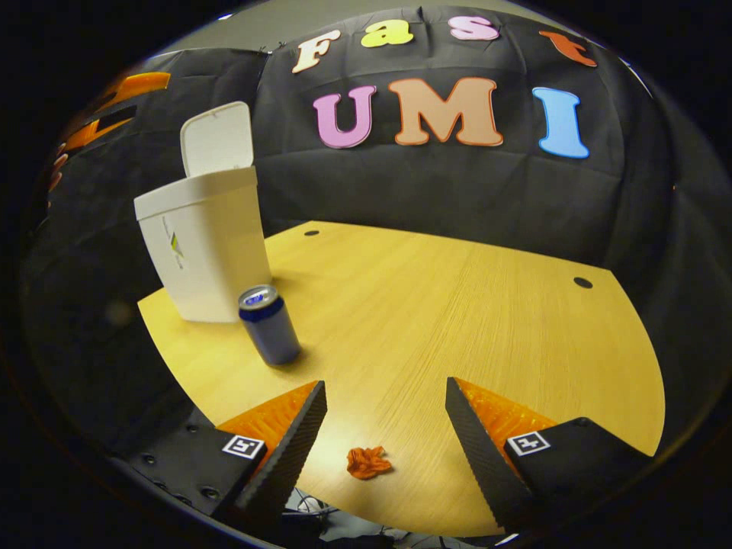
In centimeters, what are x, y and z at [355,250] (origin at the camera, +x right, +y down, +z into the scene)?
(-2.7, -7.5, 68.0)

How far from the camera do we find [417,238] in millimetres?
762

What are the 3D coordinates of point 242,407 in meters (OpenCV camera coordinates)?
(-0.151, 0.173, 0.232)

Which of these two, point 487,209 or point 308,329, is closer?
point 308,329

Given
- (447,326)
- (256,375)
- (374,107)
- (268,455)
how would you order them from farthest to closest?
(374,107) > (447,326) > (256,375) > (268,455)

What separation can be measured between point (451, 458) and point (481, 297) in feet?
1.090

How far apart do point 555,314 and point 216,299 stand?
59.3 centimetres

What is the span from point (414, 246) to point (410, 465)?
0.607 metres

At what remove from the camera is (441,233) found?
32.87 inches

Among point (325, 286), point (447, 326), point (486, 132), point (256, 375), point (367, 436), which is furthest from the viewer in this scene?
point (486, 132)

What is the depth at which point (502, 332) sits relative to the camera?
334mm

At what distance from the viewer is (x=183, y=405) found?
0.945 metres

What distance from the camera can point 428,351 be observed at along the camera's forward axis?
313 millimetres

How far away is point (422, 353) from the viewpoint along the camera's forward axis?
311 mm

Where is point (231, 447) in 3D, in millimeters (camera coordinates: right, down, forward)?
(-52, 70, 60)

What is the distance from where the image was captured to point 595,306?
14.28 inches

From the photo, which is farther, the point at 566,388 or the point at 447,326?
the point at 447,326

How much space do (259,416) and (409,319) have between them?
313 mm

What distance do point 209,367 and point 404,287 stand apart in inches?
14.88

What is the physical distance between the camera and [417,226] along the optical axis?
86.8 cm

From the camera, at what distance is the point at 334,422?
218mm

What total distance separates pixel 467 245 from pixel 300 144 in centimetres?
75.9

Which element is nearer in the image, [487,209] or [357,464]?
[357,464]
